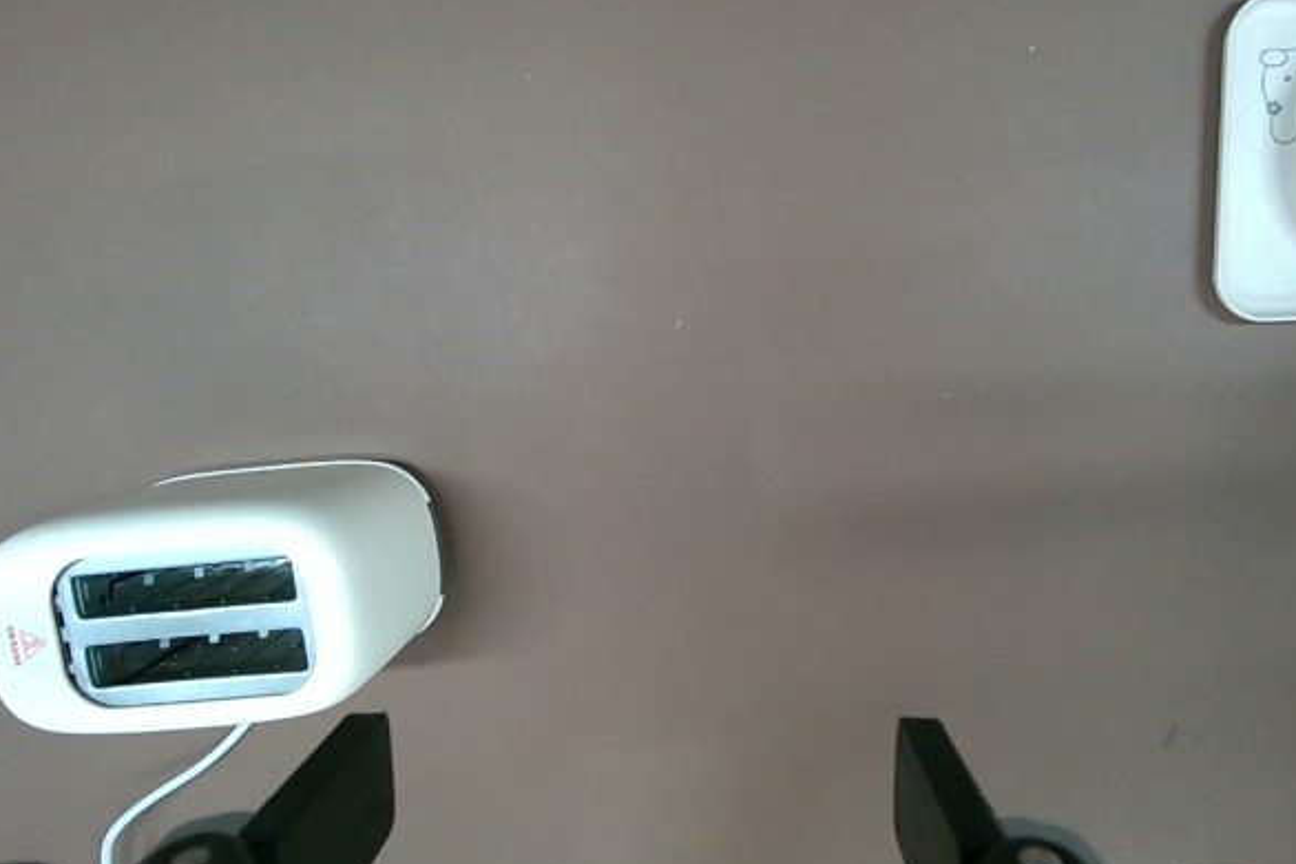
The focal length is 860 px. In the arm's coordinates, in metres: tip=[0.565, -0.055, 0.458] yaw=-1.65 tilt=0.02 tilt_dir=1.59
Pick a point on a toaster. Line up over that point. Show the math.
Toaster: at (215, 613)
Spot straight below the gripper: (697, 474)
Offset right in the picture ≈ -0.280 m
Offset up in the picture ≈ -0.061 m
Picture right, in the arm's axes = (cos(yaw), sin(yaw)) = (cos(-1.65), sin(-1.65)) = (-0.079, -0.997)
Picture up, in the arm's axes = (-sin(yaw), cos(yaw)) = (0.997, -0.079)
Move = offset right × picture right + offset up × picture up = -0.280 × (-0.079, -0.997) + (-0.061) × (0.997, -0.079) = (-0.039, 0.284) m
Target = tip + move = (0.565, -0.055) + (-0.039, 0.284) = (0.526, 0.229) m
Distance to move = √((-0.039)² + 0.284²) = 0.287 m
Lined up before moving (within 0.02 m)? 0.287 ≥ 0.02, so no
